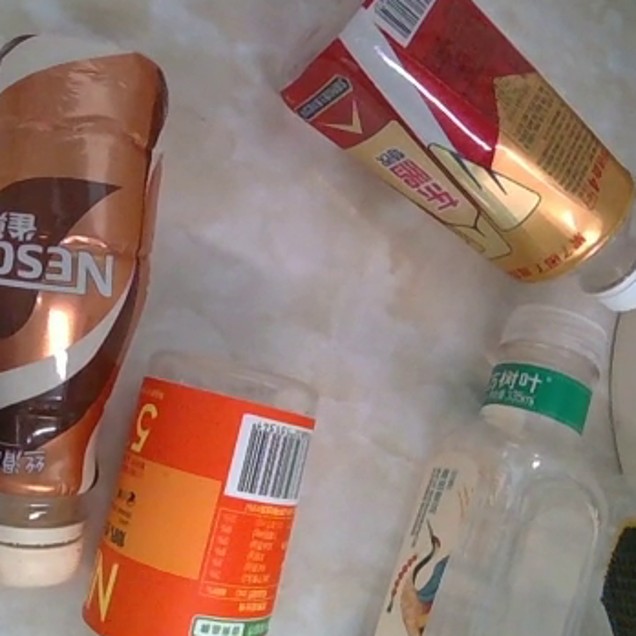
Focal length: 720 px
lateral correction for the bottle @ [190, 554] ... left
measured depth of the bottle @ [190, 554] ... 20.2 cm
the bottle @ [190, 554] vertical offset from gripper line, tool frame ... down 8.5 cm
